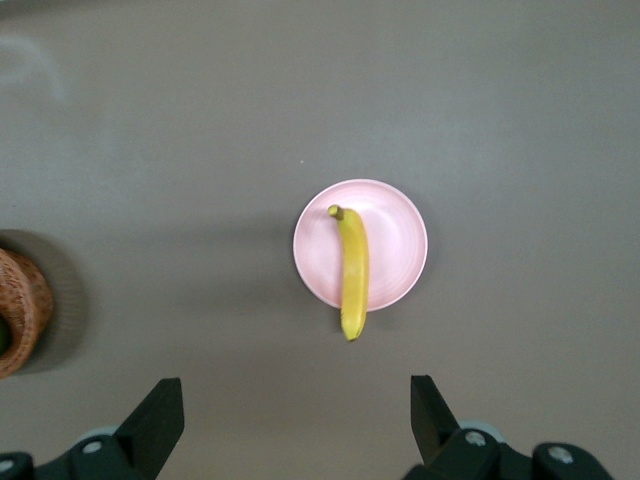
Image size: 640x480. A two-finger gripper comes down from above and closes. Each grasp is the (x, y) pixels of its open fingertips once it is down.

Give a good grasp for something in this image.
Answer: [[336, 270], [375, 266]]

